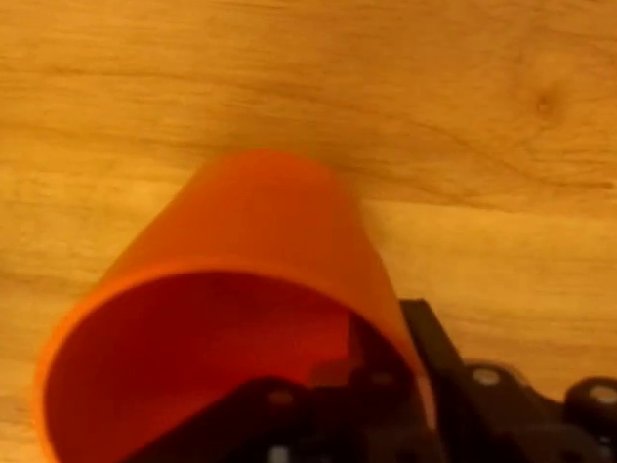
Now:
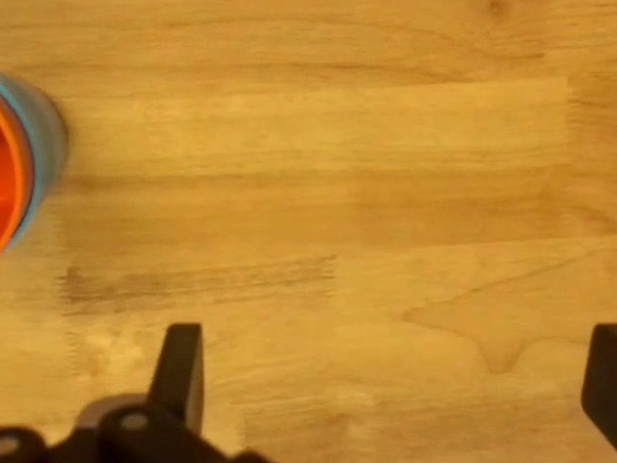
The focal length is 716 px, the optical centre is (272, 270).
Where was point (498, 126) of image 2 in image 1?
[524, 279]
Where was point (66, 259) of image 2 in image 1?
out of view
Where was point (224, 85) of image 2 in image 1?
[126, 164]
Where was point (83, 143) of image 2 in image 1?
out of view
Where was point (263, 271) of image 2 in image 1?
hidden
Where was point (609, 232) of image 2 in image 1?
out of view
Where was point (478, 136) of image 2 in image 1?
[493, 288]
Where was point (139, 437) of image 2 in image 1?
on the gripper
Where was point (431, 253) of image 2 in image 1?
hidden
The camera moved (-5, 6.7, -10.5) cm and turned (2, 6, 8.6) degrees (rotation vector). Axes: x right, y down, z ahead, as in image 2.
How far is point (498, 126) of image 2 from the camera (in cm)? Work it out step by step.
In image 1: (524, 279)
Lens distortion: small
Corrected for the turn = (524, 279) rotated by (-2, -6, -8.6) degrees = (443, 272)
Shift in y = 272 − 126 = 146 px
Pixels from centre = 272 − 270 = 2 px
Depth = (focal length × move down − pixels from centre × move ahead) / shift = (716 × 6.7 − 2 × (-10.5)) / 146 = (4797.2 − (-21)) / 146 = 4818.2 / 146 = 33.0 cm
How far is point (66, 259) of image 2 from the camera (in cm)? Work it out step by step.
In image 1: out of view, so can't triangulate
Depth by eye ≈ 34.3 cm
